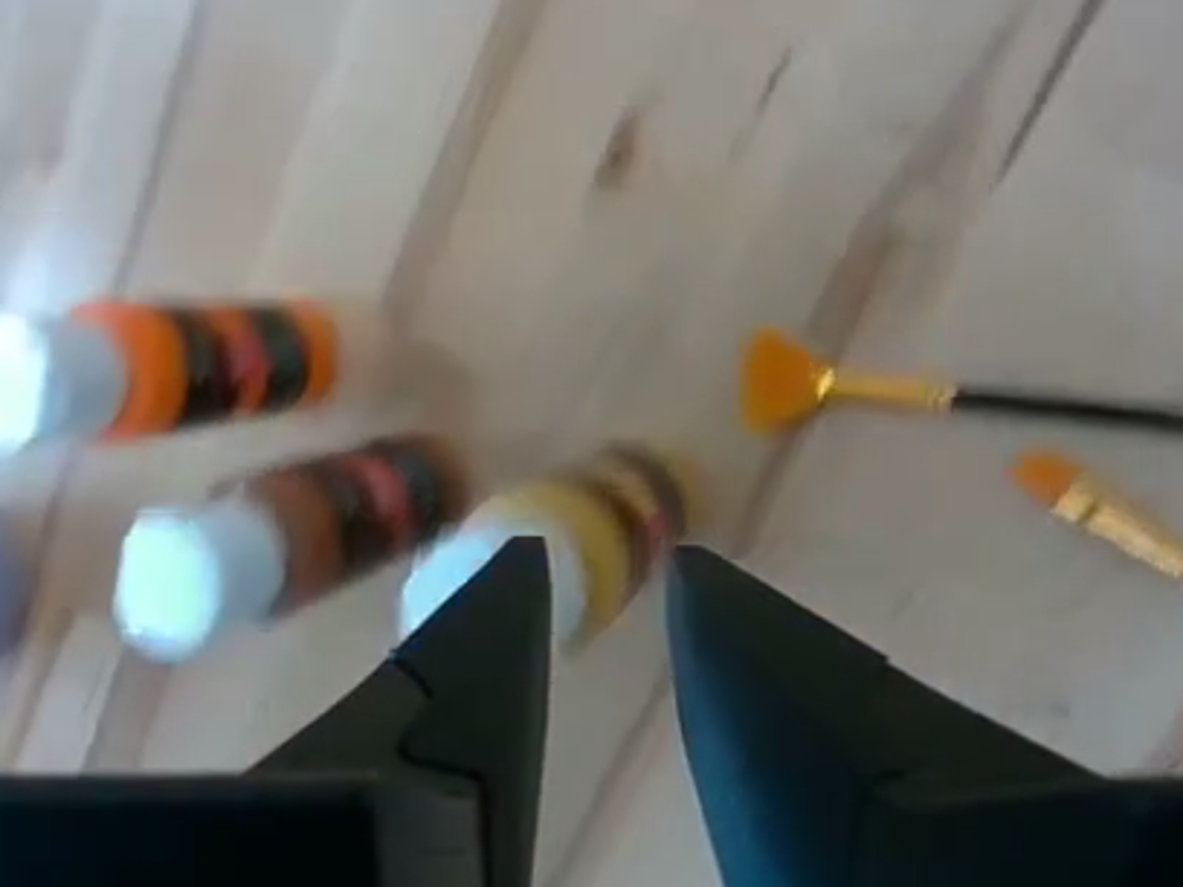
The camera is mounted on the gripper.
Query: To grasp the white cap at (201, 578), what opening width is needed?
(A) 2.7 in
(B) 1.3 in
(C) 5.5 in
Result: B
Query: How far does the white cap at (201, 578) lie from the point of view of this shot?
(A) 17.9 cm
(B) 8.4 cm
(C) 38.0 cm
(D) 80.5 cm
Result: A
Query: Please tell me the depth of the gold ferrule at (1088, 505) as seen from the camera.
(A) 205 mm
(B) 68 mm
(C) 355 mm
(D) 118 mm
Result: A
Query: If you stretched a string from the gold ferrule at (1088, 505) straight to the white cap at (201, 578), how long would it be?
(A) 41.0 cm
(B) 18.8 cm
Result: B
